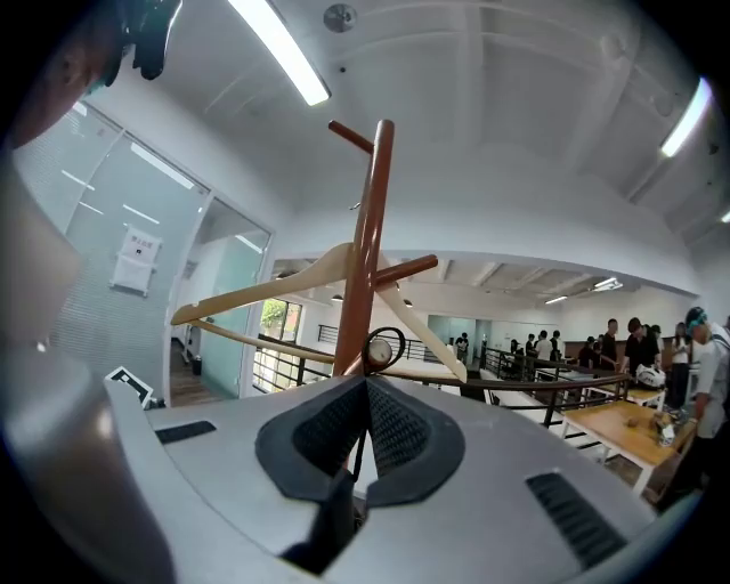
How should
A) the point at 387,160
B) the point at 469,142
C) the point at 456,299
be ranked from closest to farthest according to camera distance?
the point at 387,160 < the point at 469,142 < the point at 456,299

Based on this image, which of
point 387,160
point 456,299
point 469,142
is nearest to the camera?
point 387,160

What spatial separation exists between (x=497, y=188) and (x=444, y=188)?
2.168 ft

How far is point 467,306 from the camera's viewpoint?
5.67 m

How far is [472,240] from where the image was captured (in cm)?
153.1

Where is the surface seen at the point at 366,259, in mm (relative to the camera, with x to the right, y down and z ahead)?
(-1, -35, 195)

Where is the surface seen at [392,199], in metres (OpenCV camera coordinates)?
(0.313, -1.125, 1.972)

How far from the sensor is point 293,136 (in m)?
1.81

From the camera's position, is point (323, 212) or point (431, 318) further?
point (431, 318)

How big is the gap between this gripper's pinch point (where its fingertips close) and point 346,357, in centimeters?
7.1

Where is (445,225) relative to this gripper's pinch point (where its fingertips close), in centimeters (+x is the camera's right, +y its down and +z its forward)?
(83.2, -74.1, 156.9)

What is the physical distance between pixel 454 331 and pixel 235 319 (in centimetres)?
653.9

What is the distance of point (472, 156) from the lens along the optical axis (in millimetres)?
1737

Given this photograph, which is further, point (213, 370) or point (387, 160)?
point (213, 370)

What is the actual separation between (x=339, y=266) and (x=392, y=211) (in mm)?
1956

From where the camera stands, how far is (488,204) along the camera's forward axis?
1578mm

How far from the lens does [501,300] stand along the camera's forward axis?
521.5cm

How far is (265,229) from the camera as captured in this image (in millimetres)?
2028

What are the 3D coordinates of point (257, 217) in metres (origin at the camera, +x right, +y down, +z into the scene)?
(-1.405, -0.929, 1.884)

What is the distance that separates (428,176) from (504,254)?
134.4cm

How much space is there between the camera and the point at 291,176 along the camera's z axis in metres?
2.26

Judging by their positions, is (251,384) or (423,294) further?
(423,294)

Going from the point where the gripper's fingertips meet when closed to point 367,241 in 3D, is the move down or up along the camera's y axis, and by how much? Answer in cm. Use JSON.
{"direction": "up", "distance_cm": 11.1}

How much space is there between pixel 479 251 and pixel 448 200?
73.1 centimetres

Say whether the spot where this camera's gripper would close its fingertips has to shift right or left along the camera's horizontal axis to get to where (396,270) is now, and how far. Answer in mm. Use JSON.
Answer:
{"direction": "right", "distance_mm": 42}

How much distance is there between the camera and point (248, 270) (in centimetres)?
201.6

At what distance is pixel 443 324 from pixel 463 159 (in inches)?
220.19
